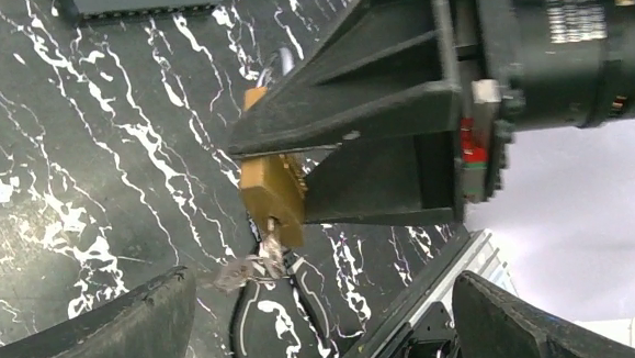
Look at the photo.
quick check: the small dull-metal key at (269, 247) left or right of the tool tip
left
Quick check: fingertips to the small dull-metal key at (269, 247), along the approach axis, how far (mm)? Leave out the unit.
36
